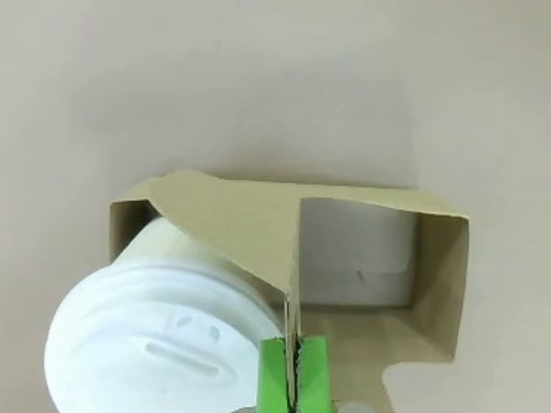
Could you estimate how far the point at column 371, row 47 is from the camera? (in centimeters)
32.3
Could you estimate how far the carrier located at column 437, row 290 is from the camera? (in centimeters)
32.9
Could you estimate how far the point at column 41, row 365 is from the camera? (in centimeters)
35.2
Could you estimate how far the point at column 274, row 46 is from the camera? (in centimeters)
32.1
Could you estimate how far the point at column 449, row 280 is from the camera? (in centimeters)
31.8
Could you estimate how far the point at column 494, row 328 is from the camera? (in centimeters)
36.1
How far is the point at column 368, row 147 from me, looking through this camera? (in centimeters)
33.4
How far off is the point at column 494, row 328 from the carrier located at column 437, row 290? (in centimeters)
7.4
